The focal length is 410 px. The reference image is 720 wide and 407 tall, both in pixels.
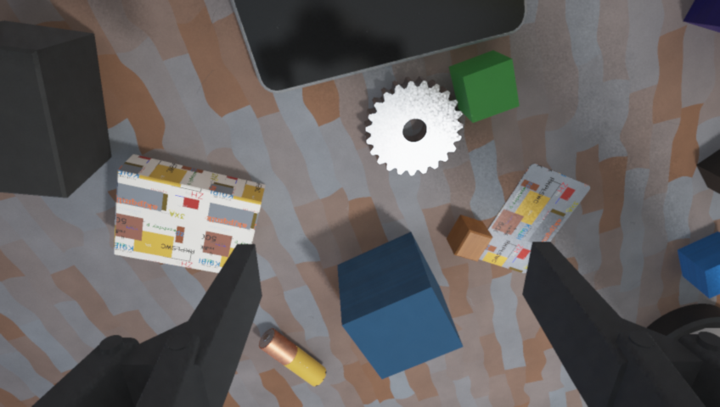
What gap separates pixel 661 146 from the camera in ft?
0.957

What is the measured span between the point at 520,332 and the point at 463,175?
17.8cm

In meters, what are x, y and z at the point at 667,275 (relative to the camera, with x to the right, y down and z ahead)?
(0.265, 0.062, 0.355)

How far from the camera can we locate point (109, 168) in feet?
0.859

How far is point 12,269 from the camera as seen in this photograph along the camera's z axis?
0.291 metres

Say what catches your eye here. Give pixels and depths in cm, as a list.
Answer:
- block (395, 307): 25.9 cm
- gear (404, 108): 24.9 cm
- cube (485, 86): 23.0 cm
- box (182, 214): 25.4 cm
- battery (292, 357): 33.9 cm
- card (531, 215): 31.0 cm

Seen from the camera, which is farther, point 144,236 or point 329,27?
point 144,236

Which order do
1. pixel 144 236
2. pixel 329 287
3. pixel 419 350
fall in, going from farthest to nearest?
pixel 329 287 > pixel 419 350 > pixel 144 236

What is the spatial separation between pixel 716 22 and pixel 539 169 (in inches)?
4.78

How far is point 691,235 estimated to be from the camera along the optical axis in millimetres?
335

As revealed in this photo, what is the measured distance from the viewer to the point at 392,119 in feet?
0.824

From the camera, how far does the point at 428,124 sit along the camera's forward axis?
0.836ft

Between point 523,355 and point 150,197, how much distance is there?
0.347 metres

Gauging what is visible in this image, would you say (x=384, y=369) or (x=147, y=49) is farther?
(x=384, y=369)

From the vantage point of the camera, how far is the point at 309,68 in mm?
235

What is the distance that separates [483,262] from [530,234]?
0.136 feet

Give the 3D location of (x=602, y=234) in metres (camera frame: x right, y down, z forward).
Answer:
(0.192, 0.024, 0.326)

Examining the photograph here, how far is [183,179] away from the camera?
0.251 metres
